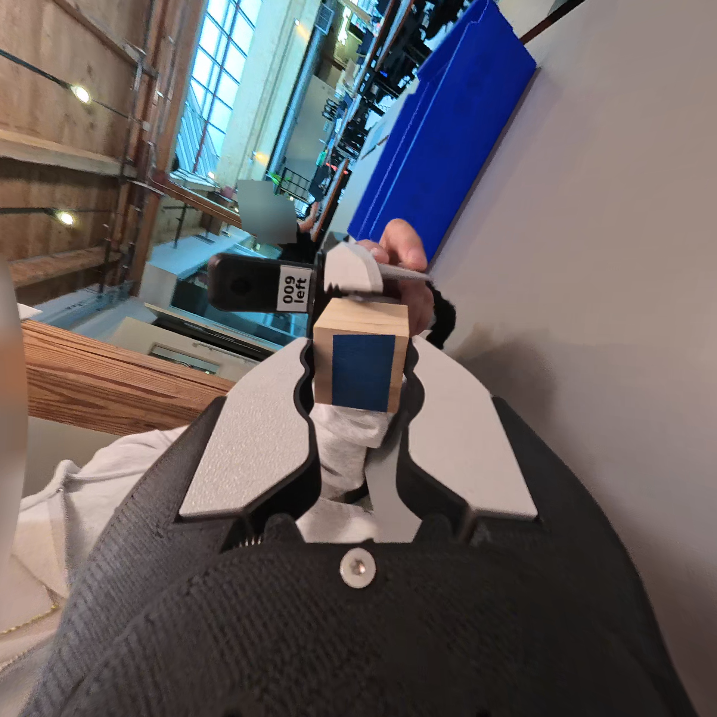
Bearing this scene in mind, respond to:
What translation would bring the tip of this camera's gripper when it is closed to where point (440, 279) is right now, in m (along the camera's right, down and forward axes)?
(0.108, -0.097, 0.254)

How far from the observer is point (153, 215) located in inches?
180.19

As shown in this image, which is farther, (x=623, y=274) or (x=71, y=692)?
(x=623, y=274)

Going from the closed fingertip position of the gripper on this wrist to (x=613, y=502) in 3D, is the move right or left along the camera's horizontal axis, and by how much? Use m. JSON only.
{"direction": "right", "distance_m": 0.131}

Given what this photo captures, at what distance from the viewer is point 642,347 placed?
0.168 metres

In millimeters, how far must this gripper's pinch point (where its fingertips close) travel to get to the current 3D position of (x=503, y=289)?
205

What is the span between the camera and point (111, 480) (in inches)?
13.39

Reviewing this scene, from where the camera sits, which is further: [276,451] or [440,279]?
[440,279]

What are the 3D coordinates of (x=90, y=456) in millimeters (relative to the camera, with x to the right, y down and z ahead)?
(-2193, 805, 2462)

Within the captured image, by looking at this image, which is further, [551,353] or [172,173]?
[172,173]

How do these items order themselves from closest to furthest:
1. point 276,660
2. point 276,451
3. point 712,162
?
point 276,660
point 276,451
point 712,162

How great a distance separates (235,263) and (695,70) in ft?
1.101

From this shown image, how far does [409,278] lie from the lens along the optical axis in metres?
0.175

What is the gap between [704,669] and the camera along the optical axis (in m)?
0.113

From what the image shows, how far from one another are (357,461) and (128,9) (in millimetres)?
5442

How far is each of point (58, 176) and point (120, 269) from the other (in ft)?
4.950

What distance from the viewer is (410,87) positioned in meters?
0.977

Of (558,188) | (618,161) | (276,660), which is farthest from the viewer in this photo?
(558,188)

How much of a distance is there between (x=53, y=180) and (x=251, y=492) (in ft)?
16.560

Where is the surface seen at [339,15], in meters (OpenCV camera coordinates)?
(-0.319, -5.682, 4.988)

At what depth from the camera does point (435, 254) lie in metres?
0.440

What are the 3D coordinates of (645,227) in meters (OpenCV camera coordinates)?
(0.181, -0.082, 0.190)

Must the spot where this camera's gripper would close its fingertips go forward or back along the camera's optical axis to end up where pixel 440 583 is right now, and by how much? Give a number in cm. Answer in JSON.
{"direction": "back", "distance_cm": 9.7}

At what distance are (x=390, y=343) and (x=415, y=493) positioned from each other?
0.200 feet

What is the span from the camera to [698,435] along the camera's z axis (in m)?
0.137

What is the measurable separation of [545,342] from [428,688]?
0.769 feet

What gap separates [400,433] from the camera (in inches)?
14.29
